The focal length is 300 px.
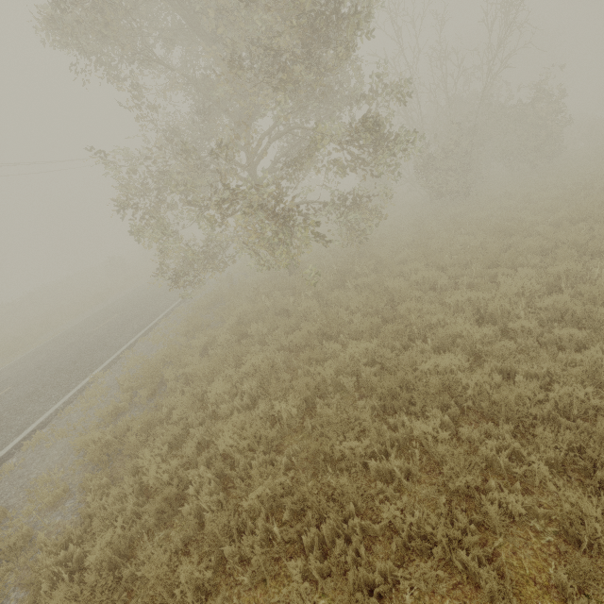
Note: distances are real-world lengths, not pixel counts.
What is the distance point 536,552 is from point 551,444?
1292 millimetres

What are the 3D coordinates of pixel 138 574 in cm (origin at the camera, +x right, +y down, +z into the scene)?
(-203, 338, 375)

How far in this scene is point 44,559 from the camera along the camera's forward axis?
4.38 meters

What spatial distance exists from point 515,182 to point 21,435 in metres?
23.6

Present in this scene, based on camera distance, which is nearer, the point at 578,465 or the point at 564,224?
the point at 578,465

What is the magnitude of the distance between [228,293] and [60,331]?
1210 cm

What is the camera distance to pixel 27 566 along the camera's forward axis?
4.52 meters

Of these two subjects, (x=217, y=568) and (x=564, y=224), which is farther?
(x=564, y=224)

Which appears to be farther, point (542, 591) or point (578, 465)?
point (578, 465)

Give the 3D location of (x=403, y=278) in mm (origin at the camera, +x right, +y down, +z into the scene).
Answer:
(3312, -755, 9859)

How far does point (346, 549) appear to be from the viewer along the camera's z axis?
3.39 metres

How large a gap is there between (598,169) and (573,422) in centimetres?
1737

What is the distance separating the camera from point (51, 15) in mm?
7734

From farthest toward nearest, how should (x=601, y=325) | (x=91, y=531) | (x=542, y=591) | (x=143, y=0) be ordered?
1. (x=143, y=0)
2. (x=601, y=325)
3. (x=91, y=531)
4. (x=542, y=591)

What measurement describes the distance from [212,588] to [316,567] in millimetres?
1285

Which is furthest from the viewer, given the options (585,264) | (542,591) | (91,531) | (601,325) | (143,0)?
(143,0)

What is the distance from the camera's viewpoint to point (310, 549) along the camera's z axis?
145 inches

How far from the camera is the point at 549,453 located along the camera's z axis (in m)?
3.64

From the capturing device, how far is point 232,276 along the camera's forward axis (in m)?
15.9

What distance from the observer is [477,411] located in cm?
489

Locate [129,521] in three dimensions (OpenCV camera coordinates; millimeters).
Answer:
(-2691, 3428, 4719)

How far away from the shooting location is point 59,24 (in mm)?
7285
